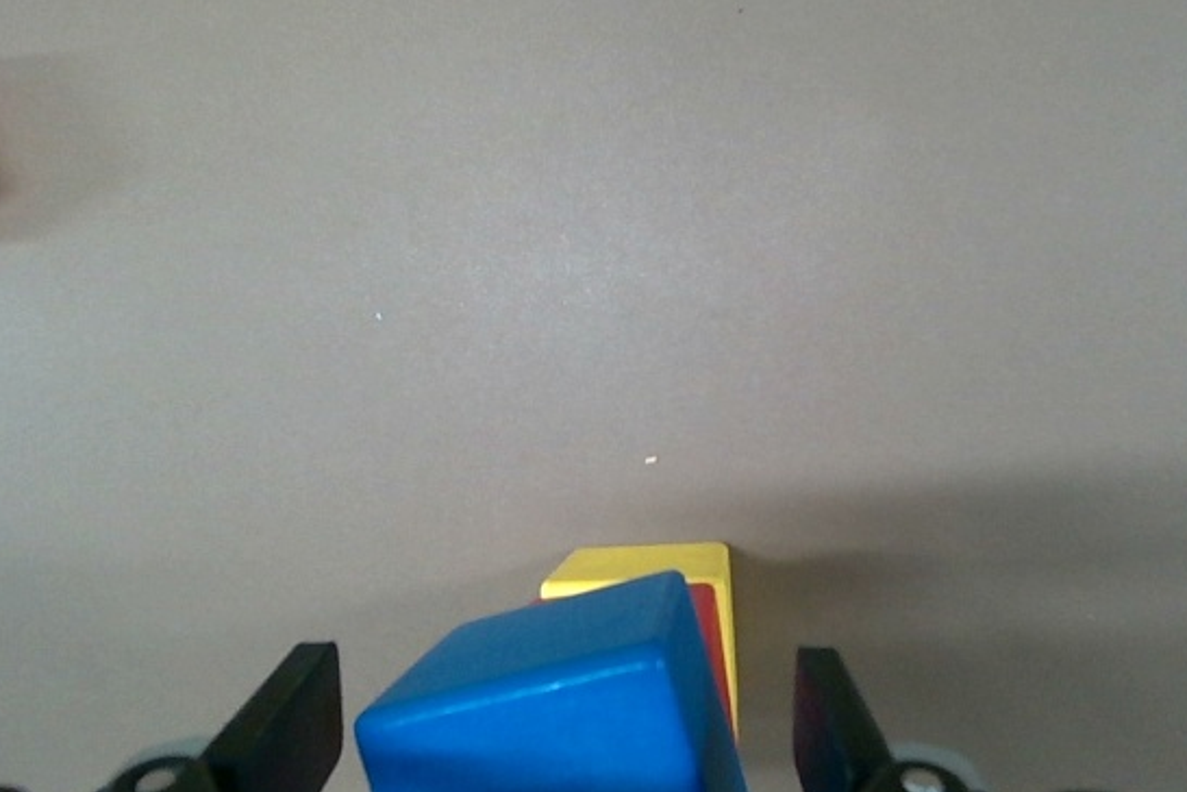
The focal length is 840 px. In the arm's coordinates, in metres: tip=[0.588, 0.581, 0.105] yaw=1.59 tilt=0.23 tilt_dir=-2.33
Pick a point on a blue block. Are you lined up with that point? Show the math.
Blue block: pixel (551, 766)
Where the gripper would land: (576, 675)
Gap right in the image ≈ 0.006 m, ignoring height (the point only appears left of the landing spot because of the viewpoint)
Gap up in the image ≈ 0.000 m
Image right, in the arm's axes = (cos(yaw), sin(yaw)) = (cos(1.59), sin(1.59)) = (-0.019, 1.000)
Image up, in the arm's axes = (-sin(yaw), cos(yaw)) = (-1.000, -0.019)
Move = gap right × image right + gap up × image up = 0.006 × (-0.019, 1.000) + 0.000 × (-1.000, -0.019) = (0.000, 0.006) m
Goal = tip + move = (0.588, 0.581) + (0.000, 0.006) = (0.588, 0.587) m
Length of the move = √(0.000² + 0.006²) = 0.006 m
Lined up (within 0.02 m)? 0.006 < 0.02, so yes
